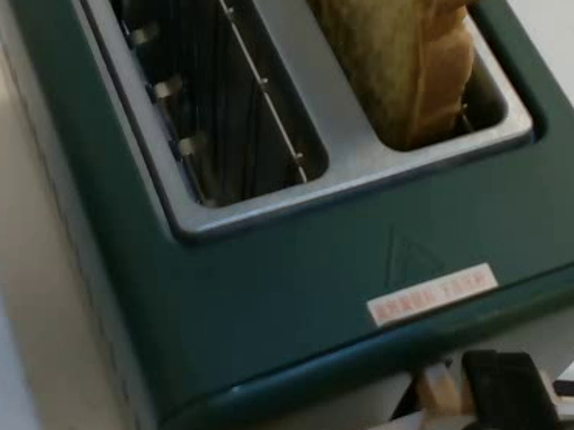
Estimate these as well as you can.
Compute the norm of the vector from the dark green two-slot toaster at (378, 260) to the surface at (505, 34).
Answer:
75 mm
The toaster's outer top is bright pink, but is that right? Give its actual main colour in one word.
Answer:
Green
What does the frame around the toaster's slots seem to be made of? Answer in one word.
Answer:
Metal
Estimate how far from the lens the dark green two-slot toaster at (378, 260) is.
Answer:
206 mm
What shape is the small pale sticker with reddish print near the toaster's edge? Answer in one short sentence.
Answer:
The sticker is a thin rectangle.
